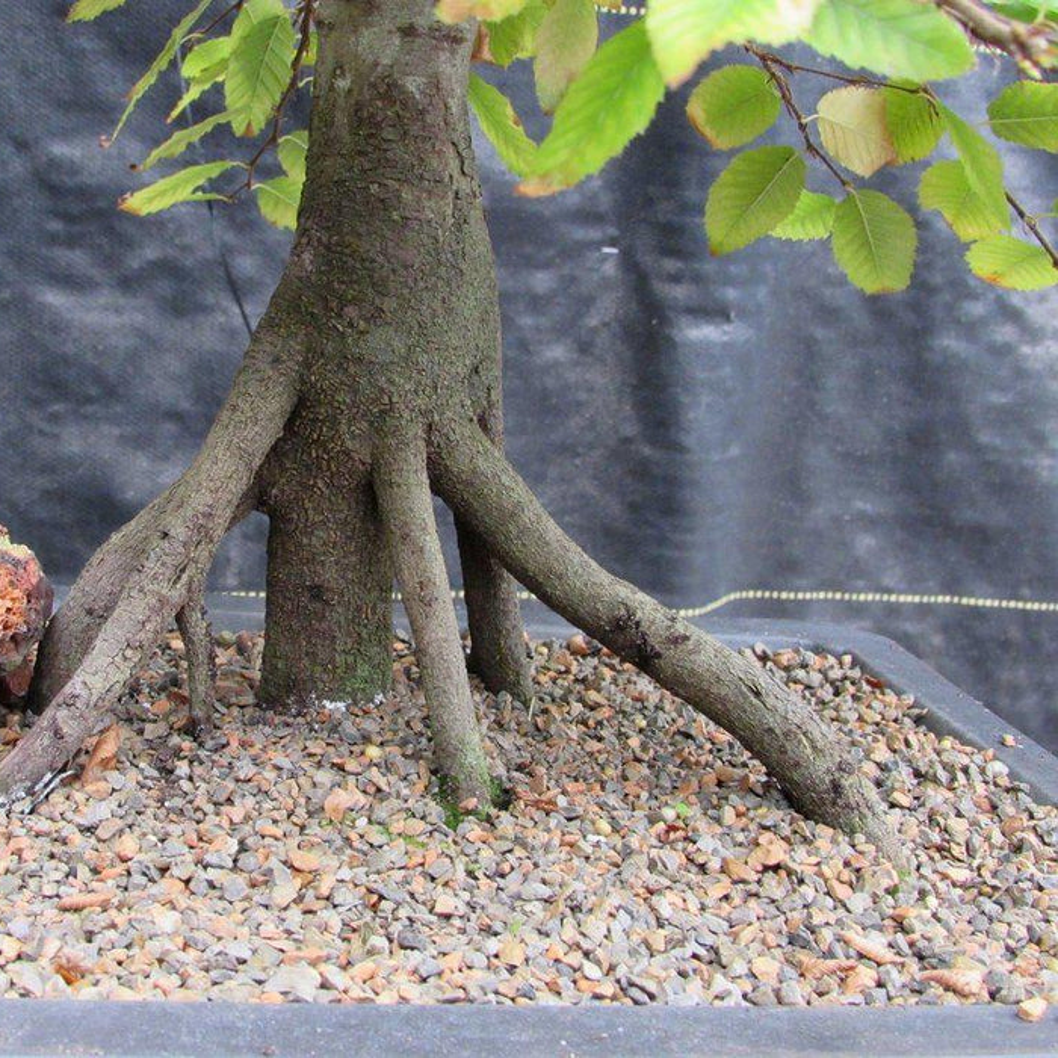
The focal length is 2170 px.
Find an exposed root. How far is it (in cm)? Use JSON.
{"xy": [148, 576], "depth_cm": 59.2}
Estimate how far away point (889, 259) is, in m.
0.55
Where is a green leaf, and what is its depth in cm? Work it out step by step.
Pixel: (599, 114)
Opposite edges: (538, 194), (649, 44)
Apparent span = √((649 - 538)² + (194 - 44)²) = 187 px
Actual span ≈ 3.4 cm
Depth = focal length · actual span / apparent span = 2170 · 3.4 / 187 = 39.5 cm
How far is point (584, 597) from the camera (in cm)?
60.6
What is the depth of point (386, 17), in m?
0.57
